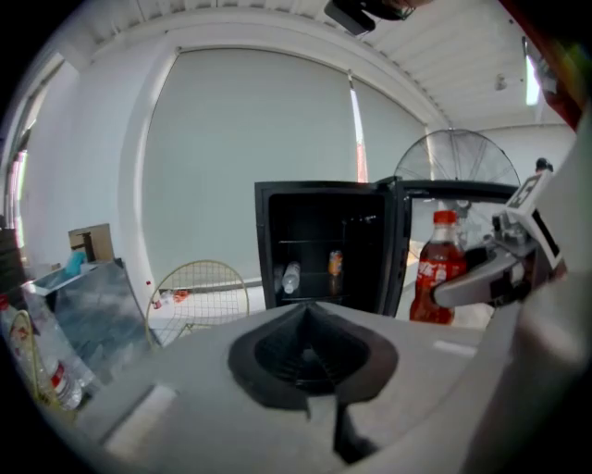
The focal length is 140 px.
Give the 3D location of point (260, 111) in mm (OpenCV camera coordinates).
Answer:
(-313, -914, 814)

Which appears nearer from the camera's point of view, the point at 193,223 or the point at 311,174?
the point at 193,223

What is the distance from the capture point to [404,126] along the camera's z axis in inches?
53.02

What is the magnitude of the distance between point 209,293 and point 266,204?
39.40 inches

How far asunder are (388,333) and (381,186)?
1.241 ft

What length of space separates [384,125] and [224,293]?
7.525ft

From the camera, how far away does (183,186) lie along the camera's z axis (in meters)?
0.74

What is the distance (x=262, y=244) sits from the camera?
1.159 ft

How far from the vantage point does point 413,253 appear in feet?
1.00

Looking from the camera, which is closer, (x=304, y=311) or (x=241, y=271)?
(x=304, y=311)

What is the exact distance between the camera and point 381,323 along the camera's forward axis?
6.6 centimetres

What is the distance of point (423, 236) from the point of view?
0.945ft

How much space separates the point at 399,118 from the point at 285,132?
1660 millimetres

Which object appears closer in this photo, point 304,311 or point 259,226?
point 304,311

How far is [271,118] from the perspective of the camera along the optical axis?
853 mm

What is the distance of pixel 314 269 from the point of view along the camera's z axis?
694 mm

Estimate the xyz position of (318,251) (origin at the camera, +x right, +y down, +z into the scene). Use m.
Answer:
(0.079, 0.082, 0.679)

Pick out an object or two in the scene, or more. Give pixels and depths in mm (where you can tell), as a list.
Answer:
- fridge [318,243]: 673 mm
- fan [457,162]
- badminton racket [200,293]: 887 mm
- can [335,263]: 638 mm
